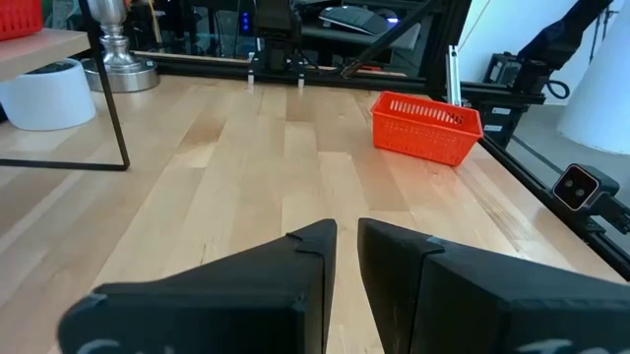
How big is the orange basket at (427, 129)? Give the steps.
Physical size: about 14.5 cm
Edges: (373, 117), (477, 140)
Size in the image = sqrt((477 - 373)^2 + (140 - 117)^2) = 107 px
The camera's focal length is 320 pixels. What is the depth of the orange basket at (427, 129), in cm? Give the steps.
Depth = focal length * physical size / size in the image = 320 * 14.5 / 107 = 43.4 cm
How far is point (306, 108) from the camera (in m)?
0.61
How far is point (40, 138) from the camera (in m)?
0.41
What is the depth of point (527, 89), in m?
0.80
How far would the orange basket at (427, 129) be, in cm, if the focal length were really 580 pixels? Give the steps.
Depth = focal length * physical size / size in the image = 580 * 14.5 / 107 = 78.6 cm
